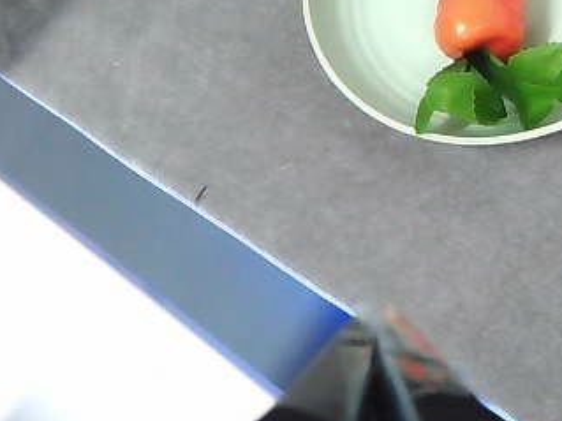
please estimate depth for the point at 113,282
Options: 44.1 centimeters | 26.6 centimeters | 72.9 centimeters
44.1 centimeters
From the point at 113,282, how far is the point at 217,64?
Options: 25.8 centimeters | 13.2 centimeters | 50.2 centimeters
13.2 centimeters
What's the range from the camera to the point at 127,164?
Options: 45.9 centimeters | 90.7 centimeters | 64.5 centimeters | 127.5 centimeters
45.9 centimeters
depth from camera for the point at 328,291
Options: 21.3 centimeters | 69.1 centimeters | 38.4 centimeters | 11.9 centimeters
38.4 centimeters
